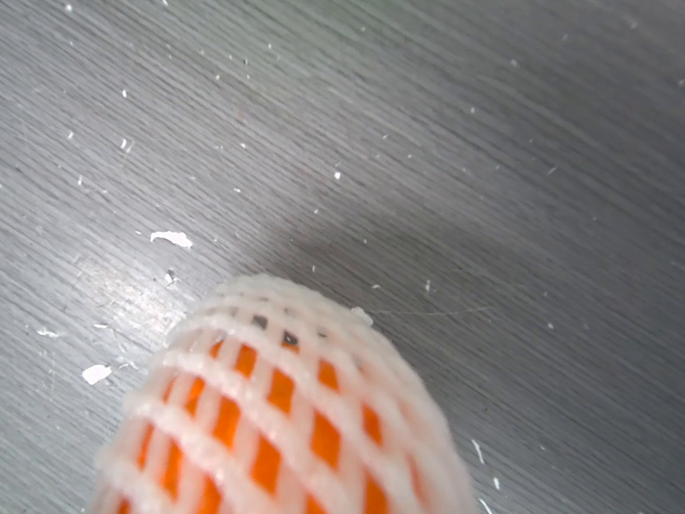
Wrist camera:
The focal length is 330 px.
Query: Please tell me the depth of the spot at <237, 82> as seen from the camera.
Result: Approx. 11.5 cm
Query: Please tell me the depth of the spot at <610, 181> as seen from the camera.
Result: Approx. 13.5 cm
Query: Please tell me the depth of the spot at <537, 442> as seen from the camera.
Result: Approx. 14.0 cm
Query: Please tell me the depth of the spot at <592, 246> as seen from the camera.
Result: Approx. 13.6 cm
Query: Please tell me the depth of the spot at <159, 23> as seen from the camera.
Result: Approx. 10.9 cm
Query: Please tell me the depth of the spot at <621, 262> as seen from the camera.
Result: Approx. 13.8 cm
Query: Determine the distance from the spot at <537, 442> to the spot at <237, 82>.
Result: Approx. 16.5 cm
Query: What's the range from the camera to the spot at <667, 335>?
Result: Approx. 14.2 cm
